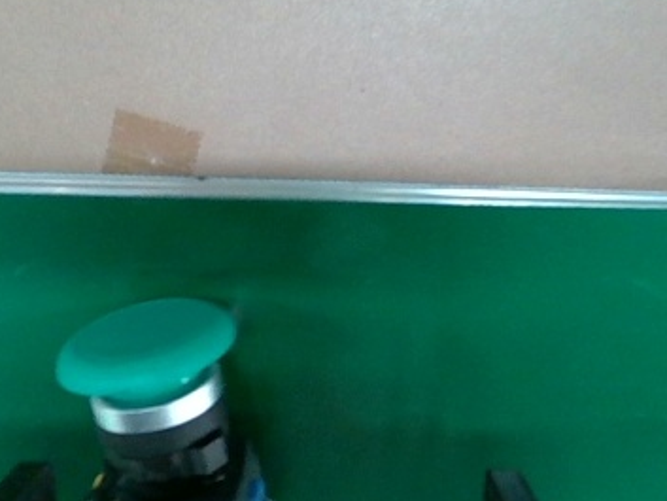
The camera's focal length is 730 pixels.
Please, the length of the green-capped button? ~41 mm
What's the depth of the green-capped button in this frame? ~161 mm
